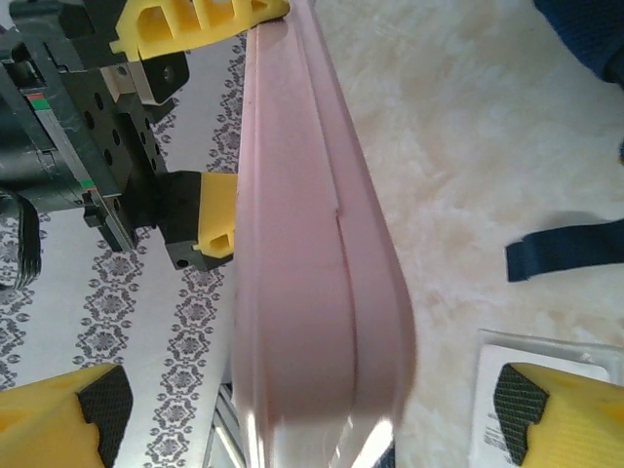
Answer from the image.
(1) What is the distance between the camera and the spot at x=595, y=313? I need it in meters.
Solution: 0.213
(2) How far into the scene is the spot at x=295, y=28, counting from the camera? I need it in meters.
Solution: 0.138
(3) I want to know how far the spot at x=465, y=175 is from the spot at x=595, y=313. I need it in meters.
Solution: 0.137
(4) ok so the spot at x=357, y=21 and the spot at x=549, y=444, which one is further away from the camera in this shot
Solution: spot at x=357, y=21
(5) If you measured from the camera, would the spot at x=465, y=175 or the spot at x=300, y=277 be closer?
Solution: spot at x=300, y=277
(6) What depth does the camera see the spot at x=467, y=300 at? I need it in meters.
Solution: 0.285
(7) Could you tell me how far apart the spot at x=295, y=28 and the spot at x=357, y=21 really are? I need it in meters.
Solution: 0.425
